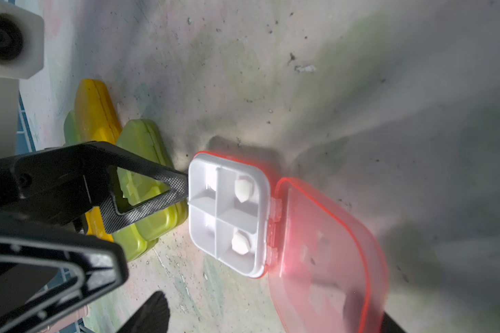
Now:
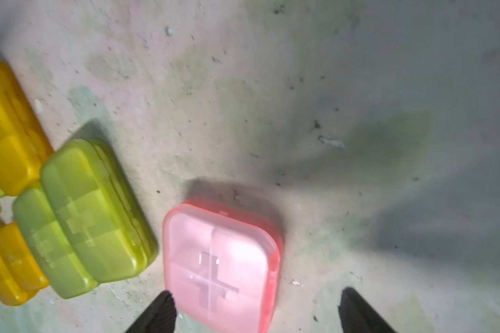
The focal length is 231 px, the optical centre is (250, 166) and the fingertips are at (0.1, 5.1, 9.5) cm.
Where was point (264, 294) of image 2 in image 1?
[260, 226]
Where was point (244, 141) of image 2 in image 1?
[241, 90]
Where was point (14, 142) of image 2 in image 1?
[101, 132]
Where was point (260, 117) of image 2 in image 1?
[251, 66]
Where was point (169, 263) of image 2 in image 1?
[190, 210]
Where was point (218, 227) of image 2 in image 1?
[222, 166]
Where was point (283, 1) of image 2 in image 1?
out of view
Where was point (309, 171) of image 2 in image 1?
[291, 102]
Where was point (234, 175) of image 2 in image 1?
[236, 124]
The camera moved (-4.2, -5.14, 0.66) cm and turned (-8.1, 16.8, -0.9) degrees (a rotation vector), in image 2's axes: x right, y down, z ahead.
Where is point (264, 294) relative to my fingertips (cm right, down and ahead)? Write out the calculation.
In image 1: (260, 226)
Lens distortion: small
Corrected for the turn = (260, 226) rotated by (8.1, -16.8, 0.9) degrees = (191, 193)
Shift in y = 193 - 294 = -101 px
Pixels from centre = 193 - 166 = 27 px
Depth = (focal length * move down - pixels from centre * move ahead) / shift = (231 * (-5.14) - 27 * 0.66) / (-101) = (-1187.34 - 17.82) / (-101) = -1205.16 / (-101) = 11.9 cm
Right of the camera ~ 0.7 cm
Down from the camera ~ 6.1 cm
Offset = (right, down, depth) - fingertips = (0.7, 6.1, 11.9) - (0.1, 5.1, 9.5) = (0.6, 1.0, 2.4) cm
Between the fingers? no
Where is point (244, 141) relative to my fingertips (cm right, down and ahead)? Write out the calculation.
In image 1: (241, 90)
Lens distortion: small
Corrected for the turn = (241, 90) rotated by (8.1, -16.8, 0.9) degrees = (169, 45)
Shift in y = 45 - 141 = -96 px
Pixels from centre = 45 - 166 = -121 px
Depth = (focal length * move down - pixels from centre * move ahead) / shift = (231 * (-5.14) - (-121) * 0.66) / (-96) = (-1187.34 - (-79.86)) / (-96) = -1107.48 / (-96) = 11.5 cm
Right of the camera = (x - centre x) * depth / focal length = (244 - 250) * 11.5 / 231 = -0.3 cm
Down from the camera = (y - centre y) * depth / focal length = (141 - 166) * 11.5 / 231 = -1.2 cm
Offset = (right, down, depth) - fingertips = (-0.3, -1.2, 11.5) - (0.1, 5.1, 9.5) = (-0.4, -6.3, 2.0) cm
Between the fingers? no
